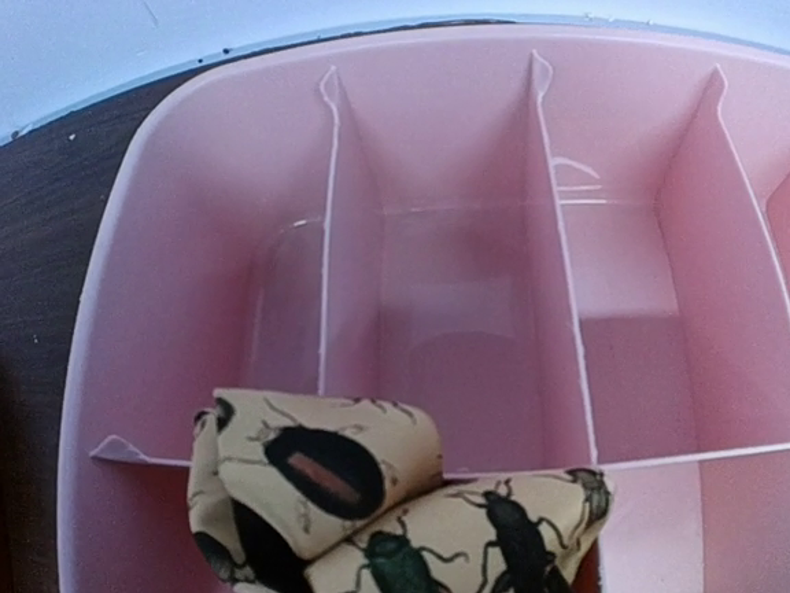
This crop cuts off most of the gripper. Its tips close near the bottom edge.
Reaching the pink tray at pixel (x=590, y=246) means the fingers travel 0.054 m right, 0.047 m up and 0.118 m forward.
